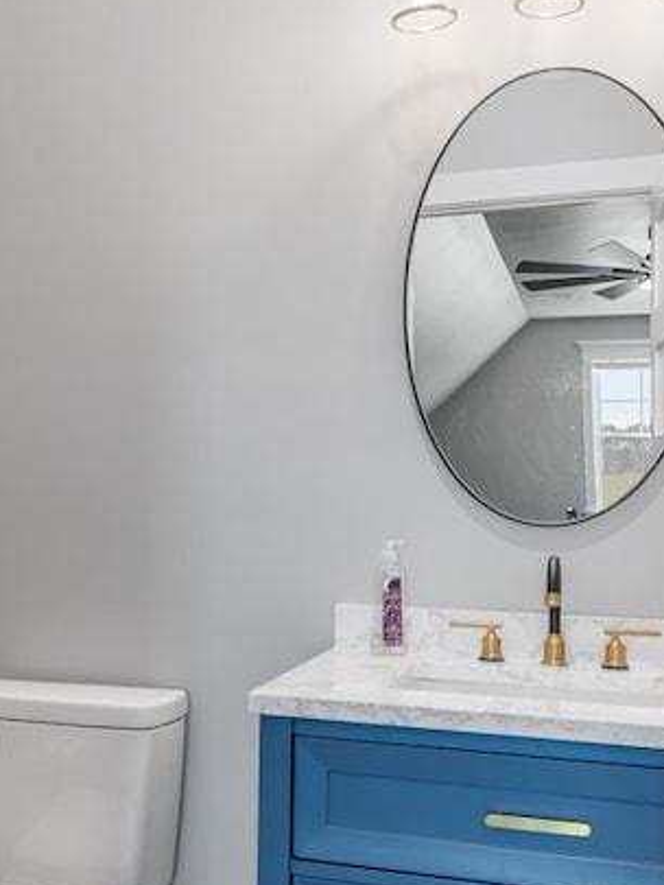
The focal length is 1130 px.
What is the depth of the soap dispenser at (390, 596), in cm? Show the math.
Endpoints: (392, 542), (392, 651)
True span: about 19.6 cm
Span in the image = 651 - 542 = 109 px
Depth = focal length * true span / span in the image = 1130 * 19.6 / 109 = 203.2 cm
